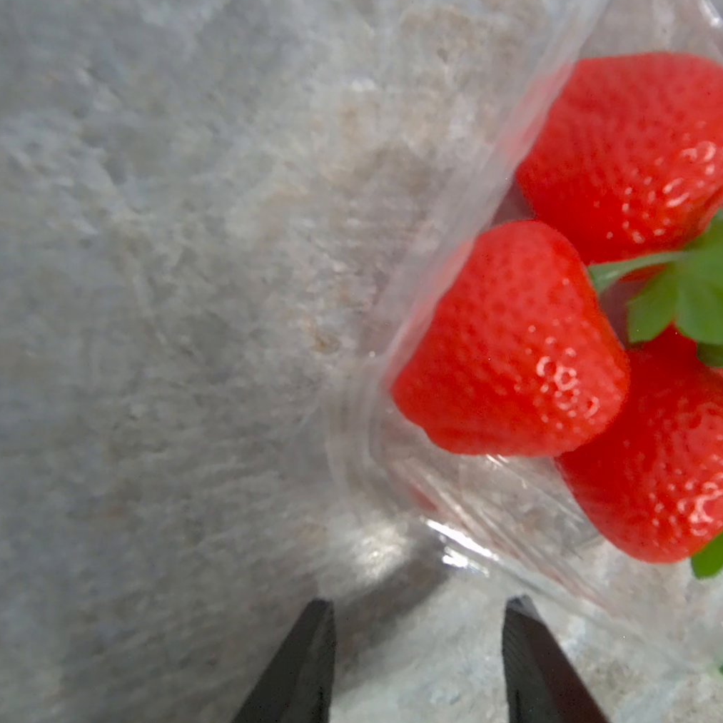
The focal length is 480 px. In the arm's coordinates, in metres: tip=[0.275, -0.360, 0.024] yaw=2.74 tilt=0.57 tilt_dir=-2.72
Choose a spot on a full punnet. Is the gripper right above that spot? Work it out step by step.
Full punnet: pixel (494, 525)
Spot straight below the gripper: (404, 592)
Error right in the picture ≈ 0.022 m
Error up in the picture ≈ 0.010 m
Picture right, in the arm's axes = (cos(yaw), sin(yaw)) = (cos(2.74), sin(2.74)) = (-0.920, 0.391)
Picture up, in the arm's axes = (-sin(yaw), cos(yaw)) = (-0.391, -0.920)
Move = error right × picture right + error up × picture up = 0.022 × (-0.920, 0.391) + 0.010 × (-0.391, -0.920) = (-0.024, -0.001) m
New position = tip + move = (0.275, -0.360) + (-0.024, -0.001) = (0.251, -0.361) m
Length of the move = √((-0.024)² + (-0.001)²) = 0.024 m
Lined up (within 0.02 m)? 0.024 ≥ 0.02, so no
